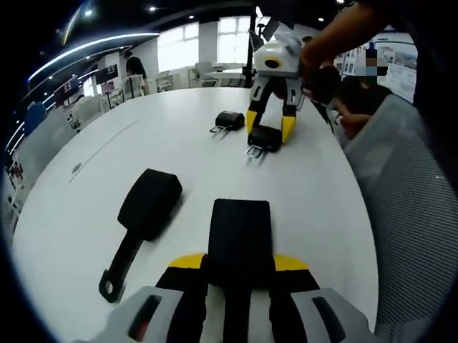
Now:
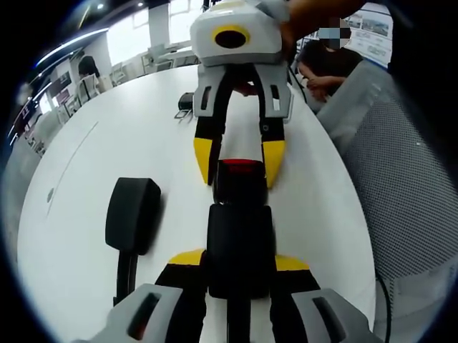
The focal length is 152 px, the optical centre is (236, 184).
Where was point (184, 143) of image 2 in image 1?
[214, 154]
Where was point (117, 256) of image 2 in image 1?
[124, 235]
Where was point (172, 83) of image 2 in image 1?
[214, 100]
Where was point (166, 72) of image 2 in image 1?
[209, 89]
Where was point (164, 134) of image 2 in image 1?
[197, 144]
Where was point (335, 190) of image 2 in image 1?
[348, 221]
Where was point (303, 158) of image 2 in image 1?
[322, 187]
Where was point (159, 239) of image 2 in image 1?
[169, 230]
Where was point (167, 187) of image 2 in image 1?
[190, 188]
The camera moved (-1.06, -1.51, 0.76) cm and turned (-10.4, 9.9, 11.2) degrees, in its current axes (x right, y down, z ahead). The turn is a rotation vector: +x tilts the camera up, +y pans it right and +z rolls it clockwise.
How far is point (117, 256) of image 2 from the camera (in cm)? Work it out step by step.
Match in image 1: (124, 235)
Lens distortion: too large to triangulate
Depth by eye: about 11.0 cm
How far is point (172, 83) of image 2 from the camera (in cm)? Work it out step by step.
Match in image 1: (214, 100)
Lens distortion: too large to triangulate
Depth by eye: about 36.5 cm
